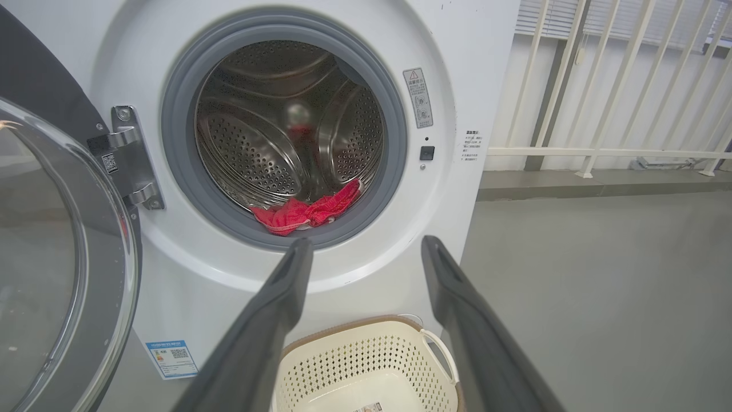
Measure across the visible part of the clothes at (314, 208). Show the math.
Physical span ≈ 17.7 cm
Endpoints: (261, 223), (356, 197)
Span in pixels = √((356 − 261)² + (223 − 197)²) = 98 px
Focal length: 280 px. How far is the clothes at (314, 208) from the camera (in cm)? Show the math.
Depth = focal length × physical span ÷ span in pixels = 280 × 17.7 ÷ 98 = 50.6 cm
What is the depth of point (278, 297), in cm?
8.0
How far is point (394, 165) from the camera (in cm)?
43.8
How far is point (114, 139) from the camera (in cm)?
31.5
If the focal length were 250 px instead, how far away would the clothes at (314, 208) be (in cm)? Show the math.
Depth = focal length × physical span ÷ span in pixels = 250 × 17.7 ÷ 98 = 45.2 cm
